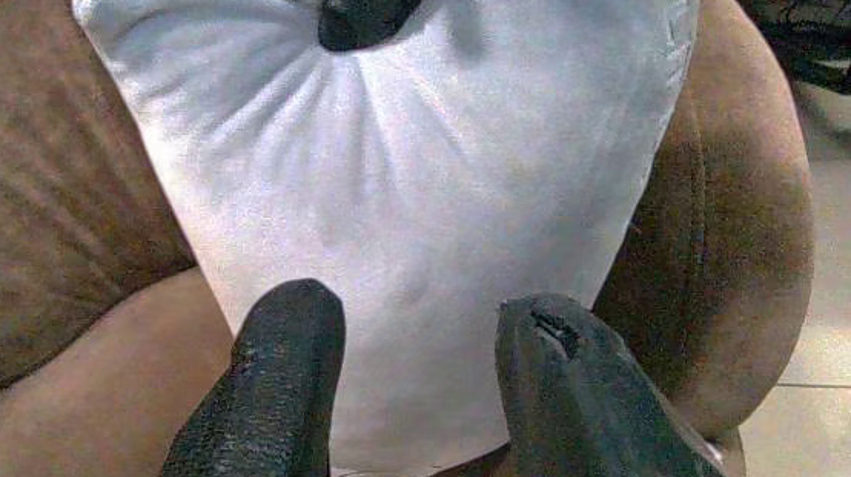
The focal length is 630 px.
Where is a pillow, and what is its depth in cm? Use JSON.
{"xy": [443, 172], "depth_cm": 27.7}
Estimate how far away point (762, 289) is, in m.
0.407
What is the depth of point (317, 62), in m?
0.267
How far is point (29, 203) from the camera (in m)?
0.621
